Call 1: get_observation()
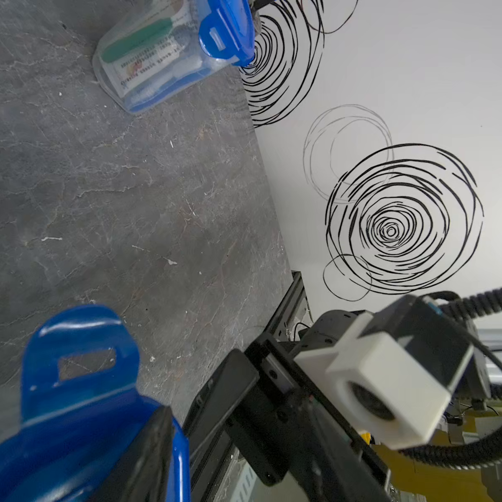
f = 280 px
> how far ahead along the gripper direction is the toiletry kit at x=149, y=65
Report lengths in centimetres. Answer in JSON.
{"answer_cm": 24.5}
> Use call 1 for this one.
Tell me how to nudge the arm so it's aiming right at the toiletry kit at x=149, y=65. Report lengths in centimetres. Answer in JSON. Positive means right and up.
{"right_cm": -8.0, "up_cm": 11.7}
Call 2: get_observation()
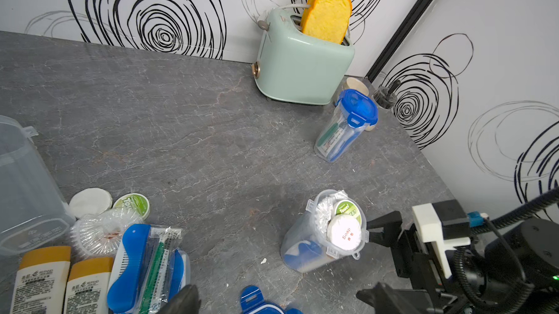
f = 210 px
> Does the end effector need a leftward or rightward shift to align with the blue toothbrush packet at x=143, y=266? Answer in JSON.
{"answer": "left"}
